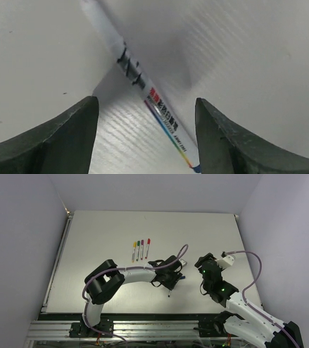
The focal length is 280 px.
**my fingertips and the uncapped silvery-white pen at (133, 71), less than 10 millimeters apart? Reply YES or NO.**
NO

